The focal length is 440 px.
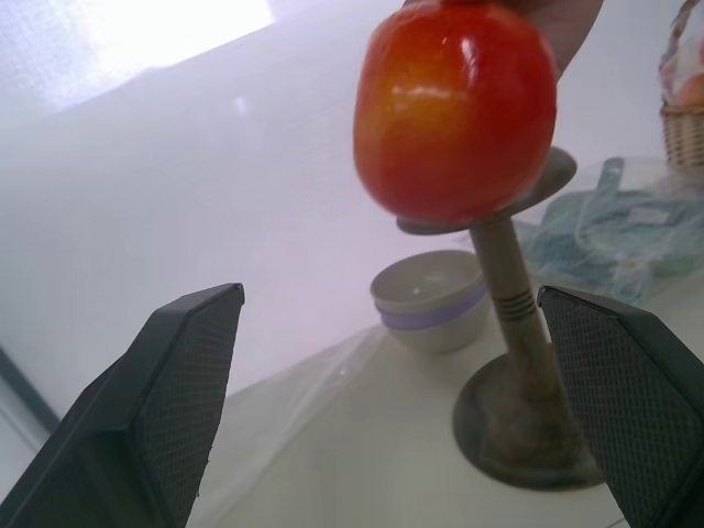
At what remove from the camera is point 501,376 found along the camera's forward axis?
386 mm

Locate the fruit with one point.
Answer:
(455, 109)

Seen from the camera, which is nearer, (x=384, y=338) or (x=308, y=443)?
(x=308, y=443)

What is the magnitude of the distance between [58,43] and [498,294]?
65.4 centimetres

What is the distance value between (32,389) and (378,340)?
0.612 metres

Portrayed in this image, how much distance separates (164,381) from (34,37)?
0.724 m

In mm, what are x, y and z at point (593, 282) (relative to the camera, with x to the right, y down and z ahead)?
(247, 17, 442)

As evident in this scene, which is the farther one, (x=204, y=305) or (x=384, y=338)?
(x=384, y=338)

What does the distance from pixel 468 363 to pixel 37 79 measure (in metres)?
0.666

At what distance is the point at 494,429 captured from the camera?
1.135ft

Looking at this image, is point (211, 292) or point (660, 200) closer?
point (211, 292)

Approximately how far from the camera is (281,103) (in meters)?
0.639

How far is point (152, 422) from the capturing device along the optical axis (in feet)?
0.200

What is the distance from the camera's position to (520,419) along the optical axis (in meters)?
0.341

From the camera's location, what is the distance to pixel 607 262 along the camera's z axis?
0.444m

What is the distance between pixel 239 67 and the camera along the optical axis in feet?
2.025

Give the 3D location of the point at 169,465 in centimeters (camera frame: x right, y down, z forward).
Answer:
(-2.7, 3.0, 6.5)

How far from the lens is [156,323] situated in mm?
74
